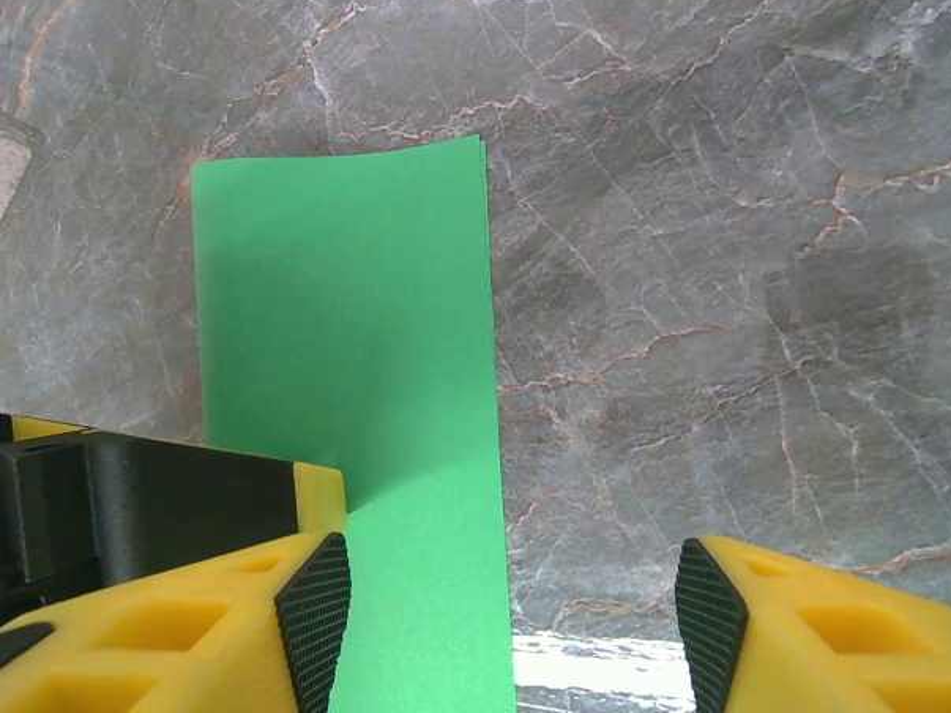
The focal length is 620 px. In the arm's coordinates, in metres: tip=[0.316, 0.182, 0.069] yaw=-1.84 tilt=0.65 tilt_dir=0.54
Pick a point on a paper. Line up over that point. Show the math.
Paper: pixel (347, 319)
Spot straight below the gripper: (627, 478)
Gap right in the image ≈ -0.081 m
Gap up in the image ≈ 0.037 m
Image right, in the arm's axes = (cos(yaw), sin(yaw)) = (cos(-1.84), sin(-1.84)) = (-0.266, -0.964)
Image up, in the arm's axes = (-sin(yaw), cos(yaw)) = (0.964, -0.266)
Move = gap right × image right + gap up × image up = -0.081 × (-0.266, -0.964) + 0.037 × (0.964, -0.266) = (0.057, 0.068) m
New position = tip + move = (0.316, 0.182) + (0.057, 0.068) = (0.373, 0.250) m
Length of the move = √(0.057² + 0.068²) = 0.089 m
Lined up before moving (within 0.02 m)? 0.089 ≥ 0.02, so no
